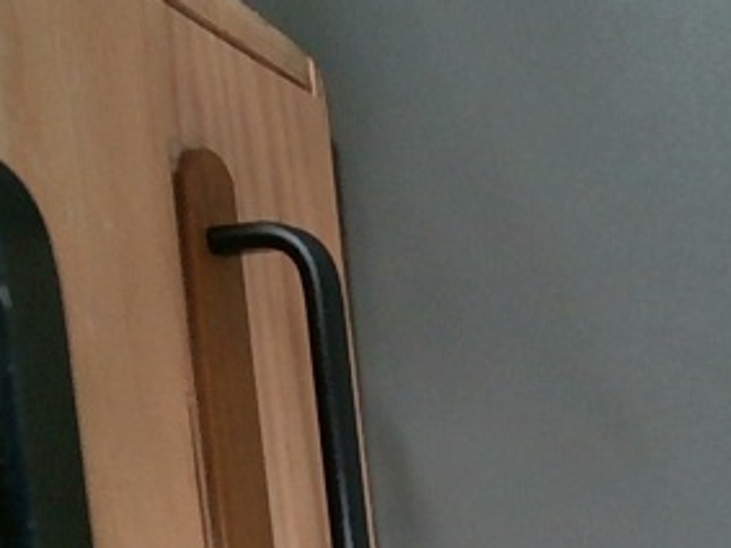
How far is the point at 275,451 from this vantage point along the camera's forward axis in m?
0.279

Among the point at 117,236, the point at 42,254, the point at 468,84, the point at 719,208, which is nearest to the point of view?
the point at 42,254

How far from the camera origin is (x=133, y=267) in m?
0.225

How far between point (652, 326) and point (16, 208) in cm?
28.0

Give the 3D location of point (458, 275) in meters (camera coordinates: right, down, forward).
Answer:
(0.036, 0.001, 0.384)

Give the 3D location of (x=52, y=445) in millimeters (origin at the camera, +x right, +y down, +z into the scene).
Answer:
(-37, 20, 118)

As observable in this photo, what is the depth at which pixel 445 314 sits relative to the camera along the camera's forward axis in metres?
0.384

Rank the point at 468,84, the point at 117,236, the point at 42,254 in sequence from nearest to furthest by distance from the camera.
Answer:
the point at 42,254, the point at 117,236, the point at 468,84

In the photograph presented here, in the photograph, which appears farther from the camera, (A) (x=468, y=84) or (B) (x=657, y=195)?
(A) (x=468, y=84)

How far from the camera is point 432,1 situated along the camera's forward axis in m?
0.392

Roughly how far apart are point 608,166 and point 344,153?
0.102m

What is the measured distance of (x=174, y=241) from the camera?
9.77 inches

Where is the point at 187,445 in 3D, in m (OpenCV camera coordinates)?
(-0.041, 0.040, 0.233)

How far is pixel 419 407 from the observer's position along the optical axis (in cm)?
38.5

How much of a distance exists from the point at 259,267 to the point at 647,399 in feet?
0.519

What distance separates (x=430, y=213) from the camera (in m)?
0.388

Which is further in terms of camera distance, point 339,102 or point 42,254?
point 339,102

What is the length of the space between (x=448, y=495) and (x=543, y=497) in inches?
1.47

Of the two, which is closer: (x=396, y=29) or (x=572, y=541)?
(x=572, y=541)

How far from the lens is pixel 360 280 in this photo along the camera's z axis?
395mm

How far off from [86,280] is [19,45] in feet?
0.150

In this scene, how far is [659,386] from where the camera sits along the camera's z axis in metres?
0.358

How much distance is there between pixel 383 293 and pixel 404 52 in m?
0.092
